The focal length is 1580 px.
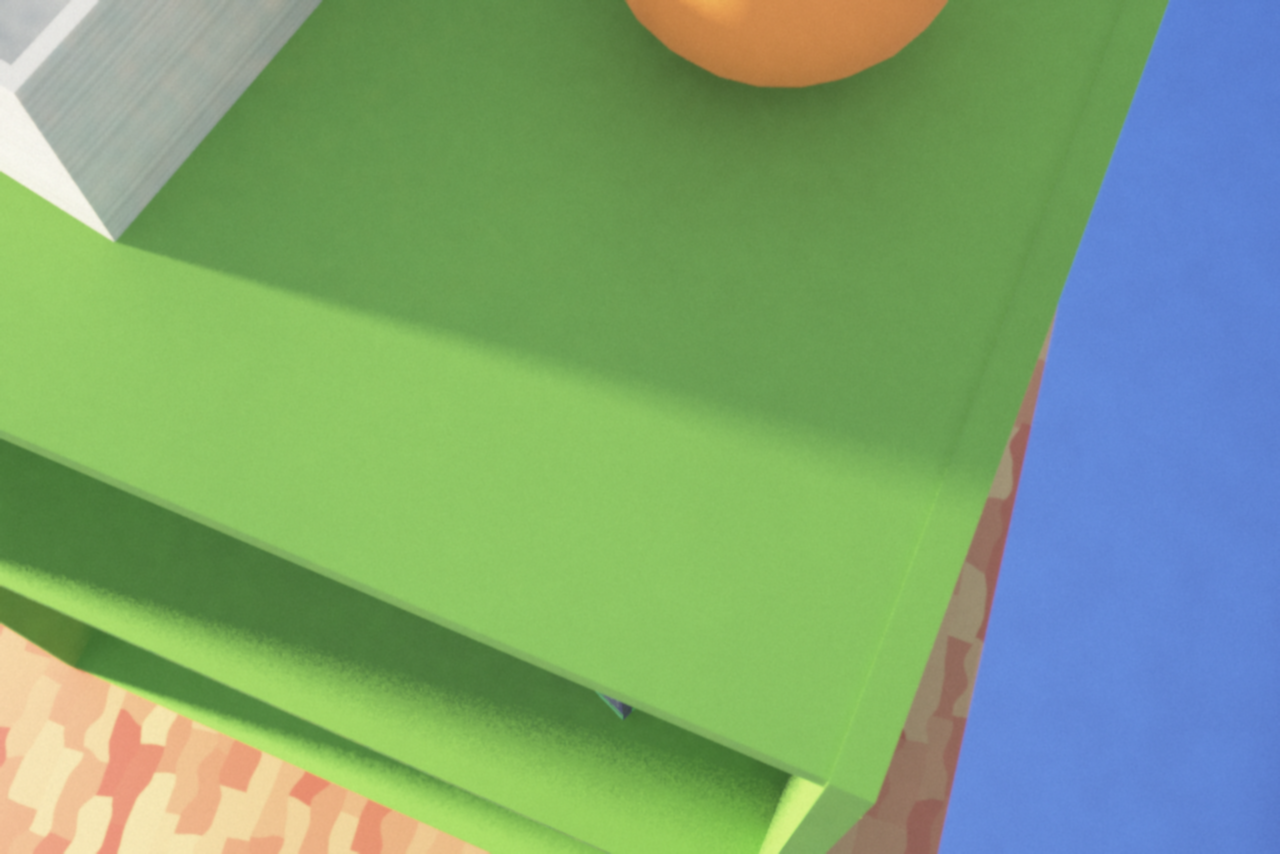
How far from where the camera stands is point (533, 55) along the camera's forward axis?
27.2cm

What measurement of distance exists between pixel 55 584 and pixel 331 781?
0.264m

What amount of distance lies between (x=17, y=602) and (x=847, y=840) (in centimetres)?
38.9

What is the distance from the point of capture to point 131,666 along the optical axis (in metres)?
0.762

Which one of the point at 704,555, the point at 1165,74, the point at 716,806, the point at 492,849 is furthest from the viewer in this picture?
the point at 1165,74

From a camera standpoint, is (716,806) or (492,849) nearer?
(716,806)

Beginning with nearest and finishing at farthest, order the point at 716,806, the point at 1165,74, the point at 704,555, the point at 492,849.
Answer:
the point at 704,555
the point at 716,806
the point at 492,849
the point at 1165,74

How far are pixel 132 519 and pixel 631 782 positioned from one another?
18.4 cm

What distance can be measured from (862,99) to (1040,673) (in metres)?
1.314

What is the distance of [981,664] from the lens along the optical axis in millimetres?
1507

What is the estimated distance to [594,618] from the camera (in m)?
0.237

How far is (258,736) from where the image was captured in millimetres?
749

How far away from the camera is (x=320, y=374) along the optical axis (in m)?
0.251

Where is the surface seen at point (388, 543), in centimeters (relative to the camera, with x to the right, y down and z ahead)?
(-3.8, 1.8, 24.1)

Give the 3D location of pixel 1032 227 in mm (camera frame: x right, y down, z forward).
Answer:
(65, -33, 260)

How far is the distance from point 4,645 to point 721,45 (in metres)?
0.645

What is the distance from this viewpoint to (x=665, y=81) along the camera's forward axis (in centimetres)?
27.0

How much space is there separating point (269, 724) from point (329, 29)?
1.757 ft

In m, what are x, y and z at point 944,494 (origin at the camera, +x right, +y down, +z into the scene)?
(0.047, 0.010, 0.243)

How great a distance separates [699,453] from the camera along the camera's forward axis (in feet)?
0.807

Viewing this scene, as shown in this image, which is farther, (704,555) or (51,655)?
(51,655)

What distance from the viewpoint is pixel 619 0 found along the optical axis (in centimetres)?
27.6

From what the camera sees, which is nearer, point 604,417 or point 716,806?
point 604,417
